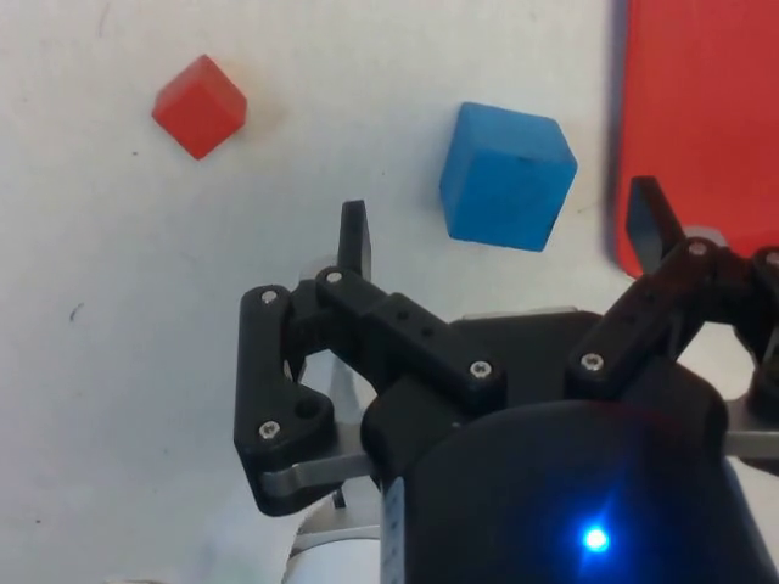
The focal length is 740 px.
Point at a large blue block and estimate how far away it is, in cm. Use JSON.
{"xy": [509, 170], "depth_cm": 33.0}
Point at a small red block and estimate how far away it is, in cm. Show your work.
Location: (201, 106)
Edges: (173, 79), (227, 136)
Size in the image = √((227 − 173)² + (136 − 79)²) = 79 px
Real size ≈ 3.5 cm
Distance from the camera = focal length × real size ÷ size in the image = 740 × 3.5 ÷ 79 = 32.8 cm
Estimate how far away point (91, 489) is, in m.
0.54
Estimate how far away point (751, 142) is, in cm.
38.2
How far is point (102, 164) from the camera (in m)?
0.38
